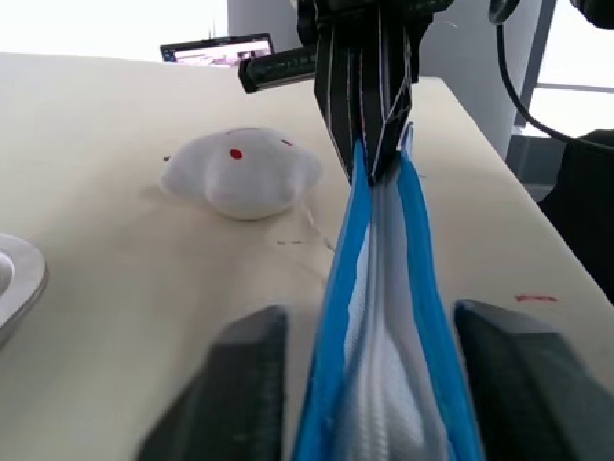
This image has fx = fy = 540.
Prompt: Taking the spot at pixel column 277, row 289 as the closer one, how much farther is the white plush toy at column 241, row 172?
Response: 1.8 inches

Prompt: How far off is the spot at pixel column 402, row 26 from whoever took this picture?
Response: 8.3 inches

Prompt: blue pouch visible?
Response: Yes

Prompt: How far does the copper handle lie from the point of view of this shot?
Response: Not found

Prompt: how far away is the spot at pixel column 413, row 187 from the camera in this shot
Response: 6.0 inches

